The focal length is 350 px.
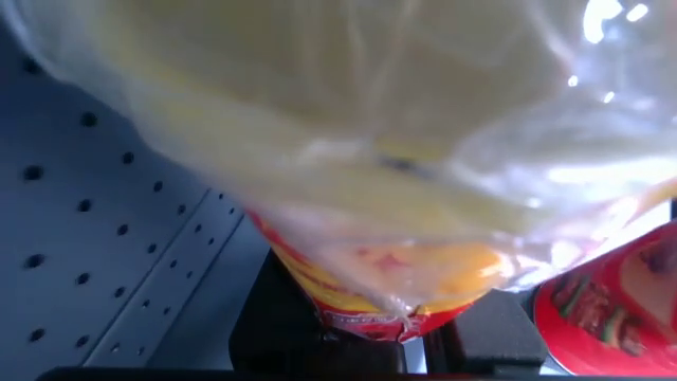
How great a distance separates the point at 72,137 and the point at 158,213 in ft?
0.190

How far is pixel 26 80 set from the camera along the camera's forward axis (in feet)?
0.317

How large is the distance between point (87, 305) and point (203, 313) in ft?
0.266

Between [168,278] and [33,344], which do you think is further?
[168,278]

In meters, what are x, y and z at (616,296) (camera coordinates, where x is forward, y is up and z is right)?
(0.166, -0.049, 0.136)

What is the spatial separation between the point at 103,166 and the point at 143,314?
92mm

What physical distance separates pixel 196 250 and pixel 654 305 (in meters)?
0.231

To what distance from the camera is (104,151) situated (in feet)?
0.416

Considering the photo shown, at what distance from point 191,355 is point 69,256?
111mm

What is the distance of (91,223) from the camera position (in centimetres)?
13.3

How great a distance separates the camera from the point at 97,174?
128 mm

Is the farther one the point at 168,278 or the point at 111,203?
the point at 168,278

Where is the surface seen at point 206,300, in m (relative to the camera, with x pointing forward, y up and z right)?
(0.221, -0.067, -0.084)

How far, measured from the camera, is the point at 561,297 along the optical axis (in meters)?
0.193

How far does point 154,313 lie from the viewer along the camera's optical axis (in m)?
0.190

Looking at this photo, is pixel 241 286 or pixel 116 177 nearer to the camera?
pixel 116 177

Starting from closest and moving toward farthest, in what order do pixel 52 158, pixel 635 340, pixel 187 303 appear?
pixel 52 158, pixel 635 340, pixel 187 303

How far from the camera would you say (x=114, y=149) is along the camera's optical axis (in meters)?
0.130

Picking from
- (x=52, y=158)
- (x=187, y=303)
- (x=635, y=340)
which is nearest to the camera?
(x=52, y=158)

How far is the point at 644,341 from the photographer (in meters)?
0.151

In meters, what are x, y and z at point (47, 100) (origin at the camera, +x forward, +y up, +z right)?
(0.103, 0.029, -0.087)

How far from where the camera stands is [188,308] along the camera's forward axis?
21.6cm

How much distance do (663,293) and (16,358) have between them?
263mm
